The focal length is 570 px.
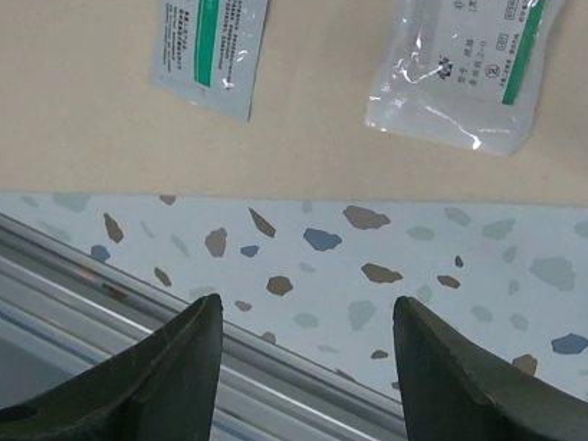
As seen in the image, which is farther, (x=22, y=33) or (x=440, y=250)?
(x=22, y=33)

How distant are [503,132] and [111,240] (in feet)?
0.73

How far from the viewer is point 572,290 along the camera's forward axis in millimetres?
231

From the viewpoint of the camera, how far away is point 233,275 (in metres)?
0.30

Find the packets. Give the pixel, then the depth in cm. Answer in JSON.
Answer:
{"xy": [488, 10], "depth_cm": 18.2}

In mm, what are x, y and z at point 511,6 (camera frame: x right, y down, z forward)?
(69, -68, 178)

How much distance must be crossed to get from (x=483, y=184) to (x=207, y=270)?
6.20 inches

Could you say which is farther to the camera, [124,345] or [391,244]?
[124,345]

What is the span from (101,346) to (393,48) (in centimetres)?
29.4

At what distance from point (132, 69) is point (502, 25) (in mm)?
156

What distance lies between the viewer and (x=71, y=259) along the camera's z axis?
358 mm

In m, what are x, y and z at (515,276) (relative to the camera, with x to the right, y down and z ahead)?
(0.095, 0.024, 0.238)

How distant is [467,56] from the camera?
193mm

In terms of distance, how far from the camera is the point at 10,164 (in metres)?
0.32

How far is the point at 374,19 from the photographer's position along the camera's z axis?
0.20 m

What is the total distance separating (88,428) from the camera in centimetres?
6.4

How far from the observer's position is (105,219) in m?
0.32

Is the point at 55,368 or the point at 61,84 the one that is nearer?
the point at 61,84
